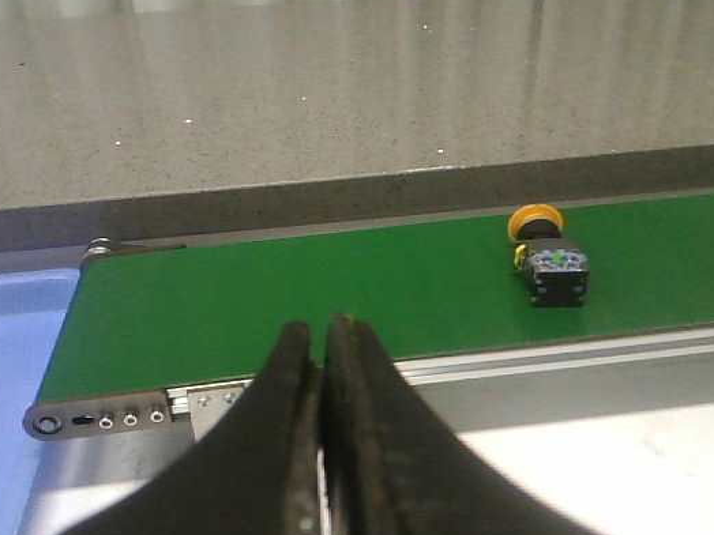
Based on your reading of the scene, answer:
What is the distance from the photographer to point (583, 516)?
1.314ft

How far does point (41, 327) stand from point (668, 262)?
479mm

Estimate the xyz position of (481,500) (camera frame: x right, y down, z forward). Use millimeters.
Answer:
(12, 23, 70)

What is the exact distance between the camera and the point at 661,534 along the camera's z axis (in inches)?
15.33

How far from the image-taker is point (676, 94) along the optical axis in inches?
26.46

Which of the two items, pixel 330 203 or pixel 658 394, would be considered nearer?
pixel 658 394

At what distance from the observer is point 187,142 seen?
0.617 m

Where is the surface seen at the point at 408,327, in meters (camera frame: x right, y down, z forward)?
(0.032, 0.038, 0.429)

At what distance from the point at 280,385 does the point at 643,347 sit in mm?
376

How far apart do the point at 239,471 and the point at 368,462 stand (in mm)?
15

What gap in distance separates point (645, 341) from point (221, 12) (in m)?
0.876

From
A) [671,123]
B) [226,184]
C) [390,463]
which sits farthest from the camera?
[671,123]

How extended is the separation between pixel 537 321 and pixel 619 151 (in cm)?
22.0

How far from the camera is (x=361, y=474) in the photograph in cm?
8.1

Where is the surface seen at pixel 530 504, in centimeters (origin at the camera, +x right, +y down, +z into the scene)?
(1.7, 2.3, 6.9)

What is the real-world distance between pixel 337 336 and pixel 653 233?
45.3 centimetres

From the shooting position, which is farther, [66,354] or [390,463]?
[66,354]

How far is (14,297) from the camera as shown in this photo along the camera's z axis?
554mm

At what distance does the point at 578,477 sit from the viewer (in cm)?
42.1

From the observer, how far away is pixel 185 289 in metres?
0.469

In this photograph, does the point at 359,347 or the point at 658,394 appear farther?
the point at 658,394

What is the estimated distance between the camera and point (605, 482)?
0.417 m

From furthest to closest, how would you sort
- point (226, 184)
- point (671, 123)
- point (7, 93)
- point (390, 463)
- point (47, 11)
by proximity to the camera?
1. point (47, 11)
2. point (7, 93)
3. point (671, 123)
4. point (226, 184)
5. point (390, 463)
